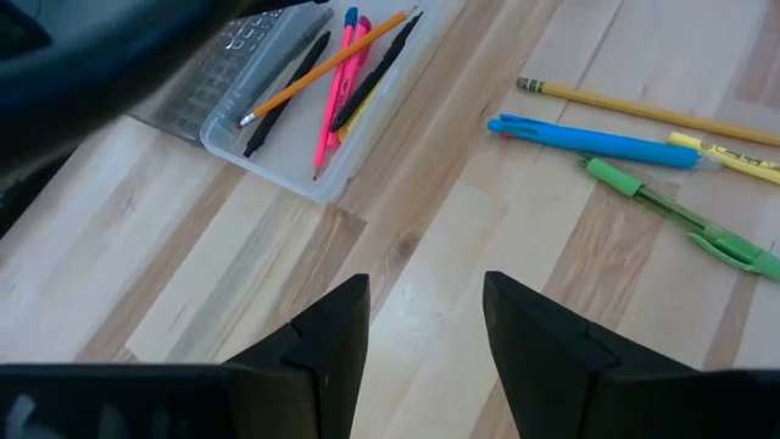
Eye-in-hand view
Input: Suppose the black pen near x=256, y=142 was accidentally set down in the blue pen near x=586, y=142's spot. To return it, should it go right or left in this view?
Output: Left.
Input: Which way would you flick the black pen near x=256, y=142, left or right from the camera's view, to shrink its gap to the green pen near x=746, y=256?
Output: Right.
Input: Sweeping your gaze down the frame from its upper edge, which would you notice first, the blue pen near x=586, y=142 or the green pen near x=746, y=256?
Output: The blue pen.
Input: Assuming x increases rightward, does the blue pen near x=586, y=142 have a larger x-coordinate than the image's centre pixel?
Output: Yes.
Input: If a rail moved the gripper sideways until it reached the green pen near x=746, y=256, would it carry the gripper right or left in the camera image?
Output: Right.
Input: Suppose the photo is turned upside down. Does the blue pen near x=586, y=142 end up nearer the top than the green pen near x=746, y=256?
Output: No.
